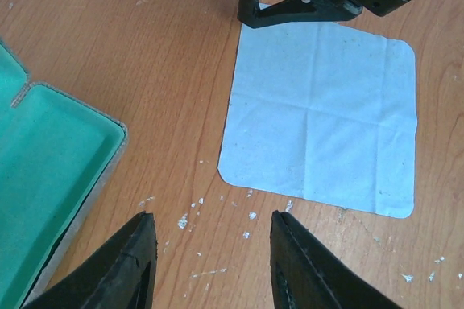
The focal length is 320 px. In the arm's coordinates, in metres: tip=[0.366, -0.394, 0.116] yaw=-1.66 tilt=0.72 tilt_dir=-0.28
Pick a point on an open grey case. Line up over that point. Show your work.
Open grey case: at (26, 196)
Spot straight below the gripper: (186, 219)
Gap right in the picture ≈ -0.094 m
Gap up in the picture ≈ 0.013 m
Picture right, in the arm's axes = (cos(yaw), sin(yaw)) = (cos(-1.66), sin(-1.66)) = (-0.089, -0.996)
Picture up, in the arm's axes = (-sin(yaw), cos(yaw)) = (0.996, -0.089)
Move = gap right * picture right + gap up * picture up = -0.094 * (-0.089, -0.996) + 0.013 * (0.996, -0.089) = (0.021, 0.092) m
Goal = tip + move = (0.366, -0.394) + (0.021, 0.092) = (0.387, -0.302) m
Distance to move = sqrt(0.021^2 + 0.092^2) = 0.094 m
Lined up before the move (within 0.02 m)? 0.094 >= 0.02, so no
